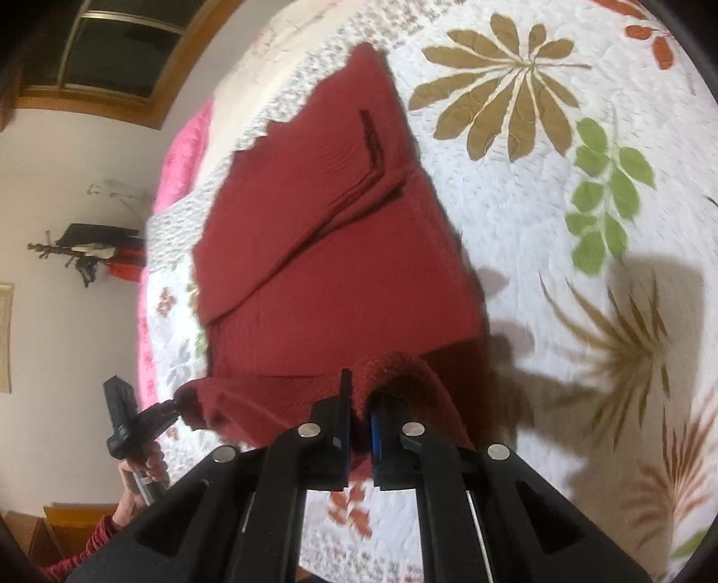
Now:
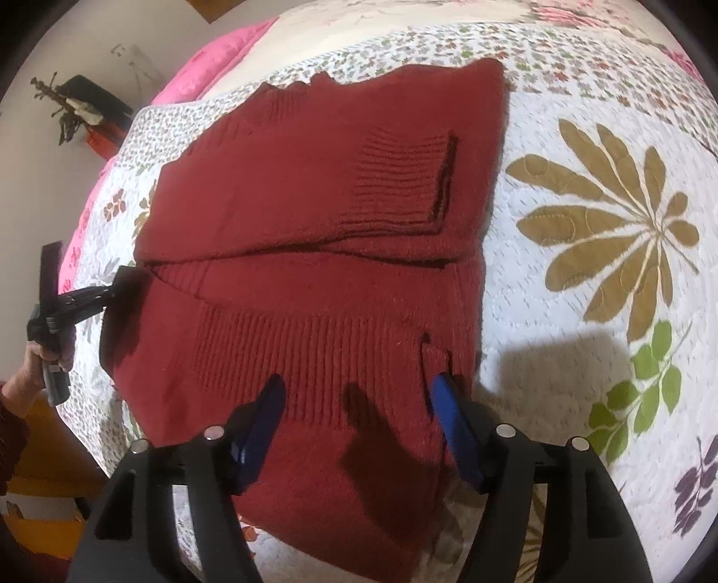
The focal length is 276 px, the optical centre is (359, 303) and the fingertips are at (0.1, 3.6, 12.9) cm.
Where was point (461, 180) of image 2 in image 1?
[384, 133]
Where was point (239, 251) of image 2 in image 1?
[274, 270]
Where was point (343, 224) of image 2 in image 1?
[330, 205]
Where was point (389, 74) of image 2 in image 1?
[312, 96]
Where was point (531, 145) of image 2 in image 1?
[413, 81]
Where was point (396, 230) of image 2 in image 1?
[361, 189]
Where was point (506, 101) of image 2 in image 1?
[385, 64]
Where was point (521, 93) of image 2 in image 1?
[393, 51]
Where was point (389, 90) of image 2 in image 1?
[317, 107]
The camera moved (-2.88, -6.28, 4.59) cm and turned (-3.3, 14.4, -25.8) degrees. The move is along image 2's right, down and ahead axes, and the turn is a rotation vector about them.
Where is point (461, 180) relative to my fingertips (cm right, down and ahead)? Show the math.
Match in image 1: (384, 133)
Lens distortion: significant, but it mostly cancels in the depth
Corrected for the turn = (384, 133) rotated by (3.3, -14.4, 25.8) degrees = (393, 129)
Disparity in x = 393 - 461 = -68 px
Pixels from centre = 393 - 359 = 34 px
Depth = (focal length * move right - pixels from centre * move ahead) / disparity = (276 * (-2.88) - 34 * 4.59) / (-68) = (-794.88 - 156.06) / (-68) = -950.94 / (-68) = 14.0 cm
Right of the camera ~ 5.9 cm
Down from the camera ~ -7.1 cm
Offset = (right, down, depth) - fingertips = (5.9, -7.1, 14.0) - (0.1, 3.6, 12.9) = (5.8, -10.7, 1.1) cm
Between the fingers? no
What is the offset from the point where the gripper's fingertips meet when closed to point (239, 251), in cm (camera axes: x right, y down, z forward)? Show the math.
Match in image 1: (274, 270)
Lens distortion: small
Corrected for the turn = (274, 270) rotated by (3.3, -14.4, 25.8) degrees = (222, 195)
Disparity in y = 195 - 251 = -56 px
Pixels from centre = 195 - 303 = -108 px
Depth = (focal length * move down - pixels from centre * move ahead) / disparity = (276 * (-6.28) - (-108) * 4.59) / (-56) = (-1733.28 - (-495.72)) / (-56) = -1237.56 / (-56) = 22.1 cm
Right of the camera ~ -10.4 cm
Down from the camera ~ -4.5 cm
Offset = (right, down, depth) - fingertips = (-10.4, -4.5, 22.1) - (0.1, 3.6, 12.9) = (-10.5, -8.1, 9.2) cm
Between the fingers? no
